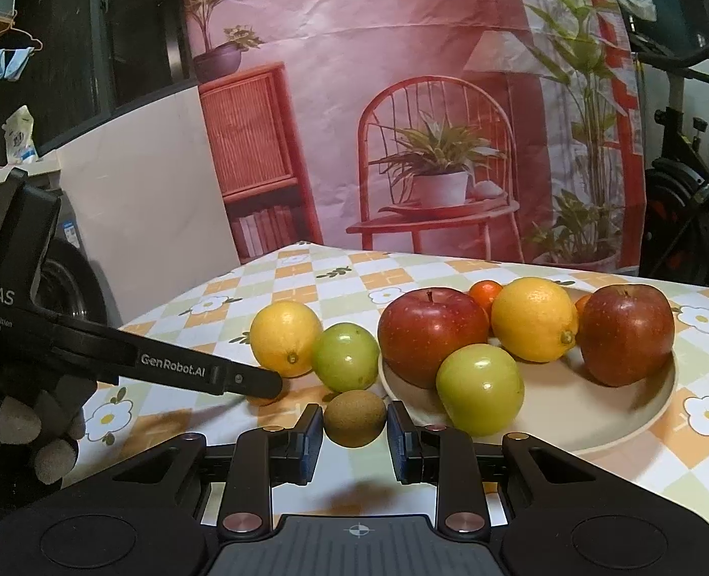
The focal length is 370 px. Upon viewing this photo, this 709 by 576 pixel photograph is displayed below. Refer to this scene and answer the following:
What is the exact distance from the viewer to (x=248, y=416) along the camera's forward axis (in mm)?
241

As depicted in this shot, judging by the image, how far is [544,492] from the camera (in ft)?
0.188

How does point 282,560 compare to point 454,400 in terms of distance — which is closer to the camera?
point 282,560

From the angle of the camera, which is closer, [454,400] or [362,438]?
[362,438]

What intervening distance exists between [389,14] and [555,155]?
22.25 inches

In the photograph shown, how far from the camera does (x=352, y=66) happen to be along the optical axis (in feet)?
2.552

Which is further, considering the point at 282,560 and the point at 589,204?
the point at 589,204

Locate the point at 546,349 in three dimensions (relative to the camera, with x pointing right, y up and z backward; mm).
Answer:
(116, -35, -205)

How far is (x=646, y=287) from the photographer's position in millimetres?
180

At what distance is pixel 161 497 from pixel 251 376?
142mm

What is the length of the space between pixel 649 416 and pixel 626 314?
59 mm

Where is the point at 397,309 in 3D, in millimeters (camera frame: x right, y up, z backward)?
(25, -12, -224)

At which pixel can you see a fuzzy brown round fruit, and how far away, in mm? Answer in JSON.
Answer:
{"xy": [355, 417], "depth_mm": 127}

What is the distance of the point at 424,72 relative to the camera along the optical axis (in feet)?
2.606

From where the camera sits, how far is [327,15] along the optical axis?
72.6 centimetres

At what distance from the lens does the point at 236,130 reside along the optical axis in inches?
31.38

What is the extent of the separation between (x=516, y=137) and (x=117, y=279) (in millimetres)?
1354

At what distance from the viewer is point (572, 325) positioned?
199mm
